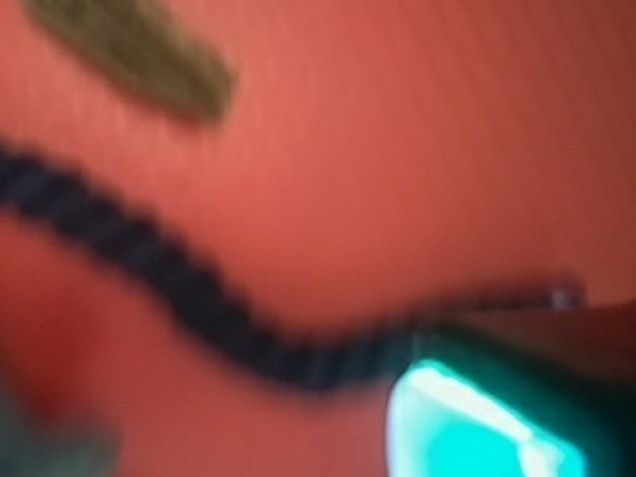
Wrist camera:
[request] In terms of distance to the camera, which is greater: the spot at pixel [32, 440] or the spot at pixel [404, 261]? Use a full sentence.
[reply] Between the spot at pixel [32, 440] and the spot at pixel [404, 261], the one lying at greater depth is the spot at pixel [404, 261].
[request] Do you think the spot at pixel [197, 40] or the spot at pixel [591, 30] is closer to the camera? Use a full sentence.
[reply] Of the spot at pixel [197, 40] and the spot at pixel [591, 30], the lower depth value goes to the spot at pixel [197, 40].
[request] Please report the distance between the lens and the spot at pixel [539, 118]. Use a full sentence.
[reply] The camera depth at the spot at pixel [539, 118] is 7.9 inches.
[request] The spot at pixel [344, 320] — depth? Use a full sentence.
[reply] The camera is separated from the spot at pixel [344, 320] by 7.5 inches.
[request] The spot at pixel [603, 217] is how far from the spot at pixel [344, 320]? Use a full sentence.
[reply] The direct distance between the spot at pixel [344, 320] and the spot at pixel [603, 217] works out to 3.3 inches.
